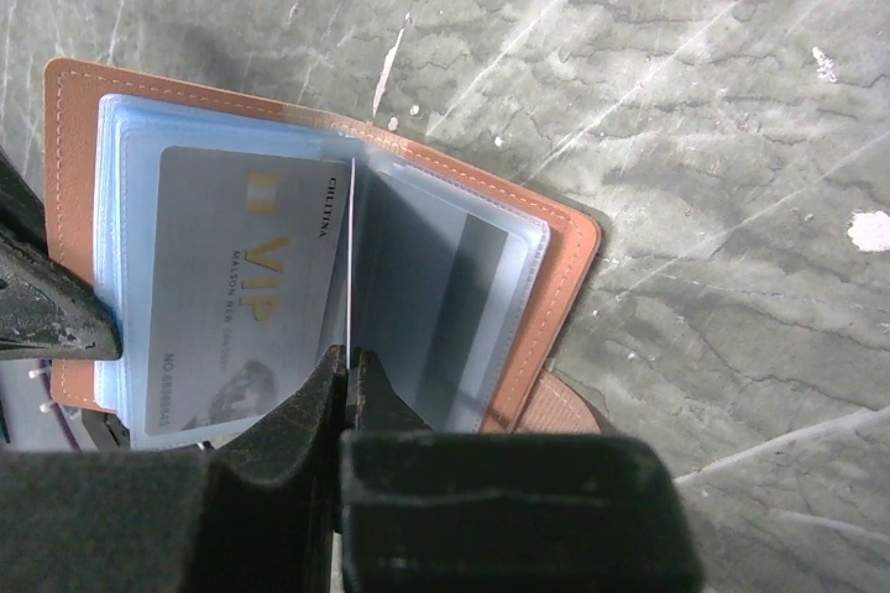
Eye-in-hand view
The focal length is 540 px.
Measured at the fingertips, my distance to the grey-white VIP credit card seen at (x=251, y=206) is 2.0in.
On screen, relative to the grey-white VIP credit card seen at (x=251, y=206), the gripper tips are lower.
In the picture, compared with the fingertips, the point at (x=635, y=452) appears lower.
